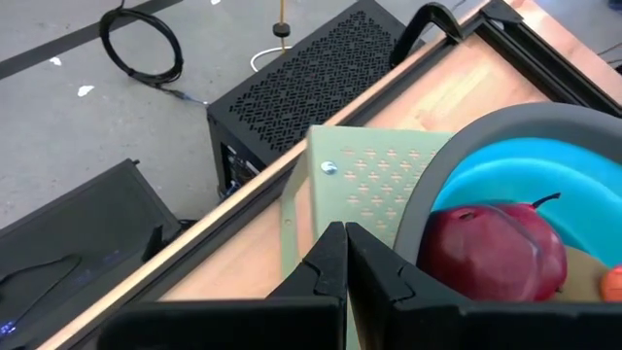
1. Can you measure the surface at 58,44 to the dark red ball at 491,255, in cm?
170.5cm
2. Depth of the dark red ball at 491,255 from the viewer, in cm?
11.9cm
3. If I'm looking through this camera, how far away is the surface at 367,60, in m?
0.814m
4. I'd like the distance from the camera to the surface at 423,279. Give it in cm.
6.6cm
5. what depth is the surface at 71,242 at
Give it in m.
0.585m
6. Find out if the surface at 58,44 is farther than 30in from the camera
yes
